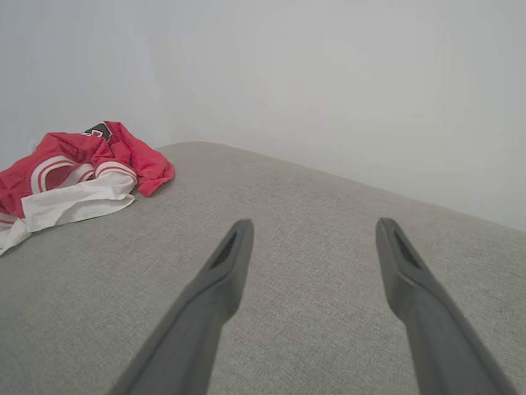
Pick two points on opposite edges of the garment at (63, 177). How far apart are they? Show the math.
Real span ≈ 12.5 cm
Opposite edges: (46, 134), (80, 220)
Span in pixels = √((80 − 46)² + (220 − 134)²) = 92 px
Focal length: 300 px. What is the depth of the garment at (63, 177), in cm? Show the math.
Distance = focal length × real span ÷ span in pixels = 300 × 12.5 ÷ 92 = 40.8 cm
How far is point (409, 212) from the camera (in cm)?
40.0
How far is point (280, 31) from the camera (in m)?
0.61
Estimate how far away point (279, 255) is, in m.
0.32
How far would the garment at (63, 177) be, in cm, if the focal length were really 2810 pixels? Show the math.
Distance = focal length × real span ÷ span in pixels = 2810 × 12.5 ÷ 92 = 381.8 cm
